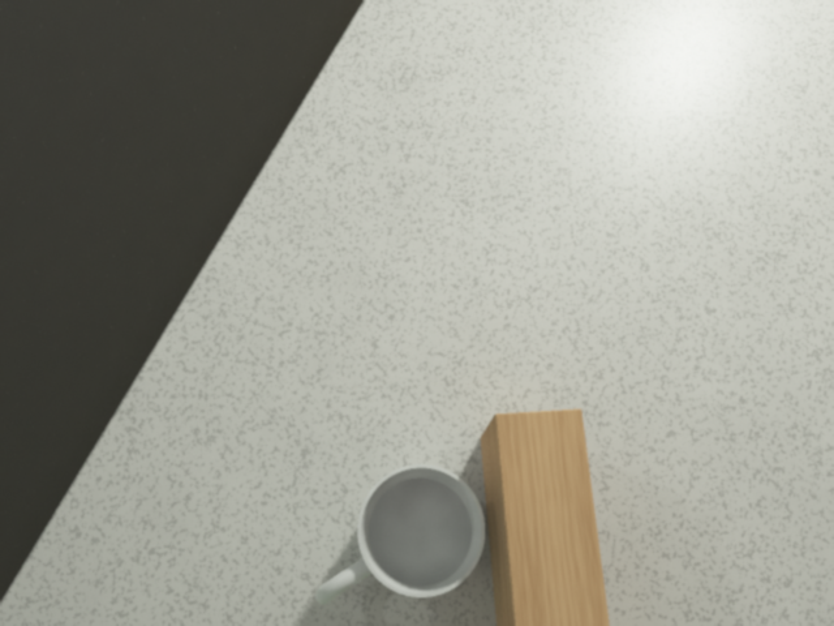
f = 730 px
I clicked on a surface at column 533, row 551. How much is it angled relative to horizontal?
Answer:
0 deg
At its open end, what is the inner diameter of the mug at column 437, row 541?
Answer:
6.9cm
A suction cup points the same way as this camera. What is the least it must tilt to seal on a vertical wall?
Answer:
72 deg
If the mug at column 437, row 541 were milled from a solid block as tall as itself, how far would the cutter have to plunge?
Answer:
5.9cm
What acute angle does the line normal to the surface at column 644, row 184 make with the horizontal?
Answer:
90 deg
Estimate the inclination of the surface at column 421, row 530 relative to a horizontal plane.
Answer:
0 deg
